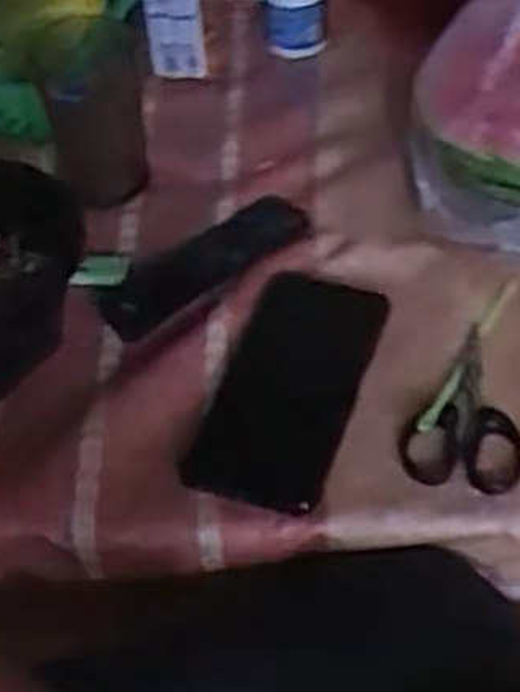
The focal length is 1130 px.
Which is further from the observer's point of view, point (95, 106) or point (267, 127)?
point (267, 127)

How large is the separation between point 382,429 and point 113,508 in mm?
153

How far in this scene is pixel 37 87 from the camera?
76.2 centimetres

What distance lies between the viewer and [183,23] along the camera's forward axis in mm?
819

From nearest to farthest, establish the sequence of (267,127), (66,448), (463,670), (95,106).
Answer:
(463,670), (66,448), (95,106), (267,127)

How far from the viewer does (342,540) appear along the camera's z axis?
0.595 m

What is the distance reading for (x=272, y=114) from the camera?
2.747 ft

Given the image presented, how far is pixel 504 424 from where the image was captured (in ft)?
2.047

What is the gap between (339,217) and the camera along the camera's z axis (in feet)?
2.426

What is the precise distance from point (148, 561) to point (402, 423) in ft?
0.520

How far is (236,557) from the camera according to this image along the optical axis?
0.602m

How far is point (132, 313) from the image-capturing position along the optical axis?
2.258 feet

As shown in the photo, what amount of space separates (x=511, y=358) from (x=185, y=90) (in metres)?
0.349

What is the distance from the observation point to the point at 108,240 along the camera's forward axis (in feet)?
2.499

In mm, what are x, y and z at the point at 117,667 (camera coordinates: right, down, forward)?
(-71, 160, 568)

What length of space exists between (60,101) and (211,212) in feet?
0.408

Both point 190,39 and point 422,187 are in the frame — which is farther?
point 190,39

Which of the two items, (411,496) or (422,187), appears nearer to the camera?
(411,496)

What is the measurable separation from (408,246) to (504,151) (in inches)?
4.38

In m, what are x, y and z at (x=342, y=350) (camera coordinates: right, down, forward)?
(0.048, 0.003, 0.664)

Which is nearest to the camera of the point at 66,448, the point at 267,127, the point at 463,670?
the point at 463,670

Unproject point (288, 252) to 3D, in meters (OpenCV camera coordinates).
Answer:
(0.018, -0.059, 0.716)

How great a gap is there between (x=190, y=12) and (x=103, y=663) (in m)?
0.468
